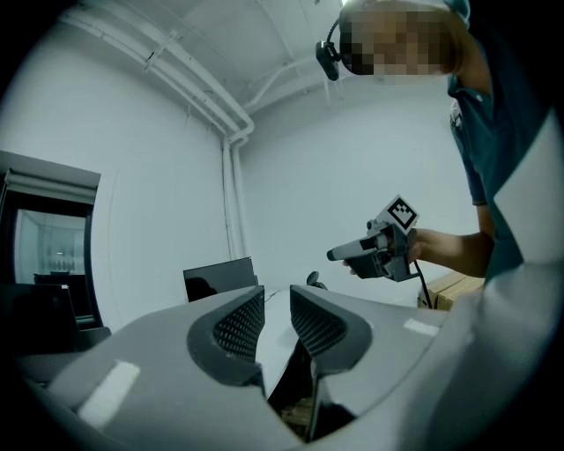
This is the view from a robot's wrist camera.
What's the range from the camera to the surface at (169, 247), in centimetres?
I'd say 73.4 centimetres.
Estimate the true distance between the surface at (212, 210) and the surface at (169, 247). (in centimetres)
About 56.0 centimetres.
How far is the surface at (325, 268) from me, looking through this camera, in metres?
Looks like 1.324 metres.
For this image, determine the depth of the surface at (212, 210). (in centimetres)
Roughly 120.1 centimetres from the viewpoint.
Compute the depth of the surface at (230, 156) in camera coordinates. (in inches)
Looks like 65.0 inches.
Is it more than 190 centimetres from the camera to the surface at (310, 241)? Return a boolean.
false
